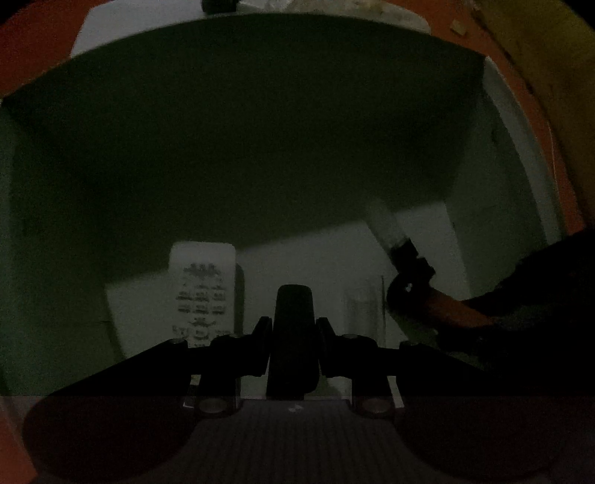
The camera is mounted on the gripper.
### The dark stick at (294,309) is how far from the camera?
1. 7.3 centimeters
2. 13.5 centimeters
3. 24.7 centimeters
2

### Report the depth value at the spot at pixel (348,406).
1. 3.2 centimeters
2. 6.2 centimeters
2

### What's the depth of the spot at pixel (215,433) in this frame?
1. 2.3 centimeters
2. 1.5 centimeters
3. 3.4 centimeters
4. 5.1 centimeters
4

### Can you tell if the spot at pixel (423,218) is closer to the camera than the spot at pixel (455,440)?
1. No
2. Yes
1

### how much farther is the spot at pixel (439,241) compared to the spot at pixel (381,416)
1. 4.6 centimeters
2. 19.1 centimeters
3. 11.9 centimeters
4. 7.4 centimeters
2

### What depth would a depth sensor at the camera report for the spot at pixel (204,334)?
1. 16.1 centimeters
2. 64.2 centimeters
3. 32.1 centimeters
4. 128.0 centimeters
1

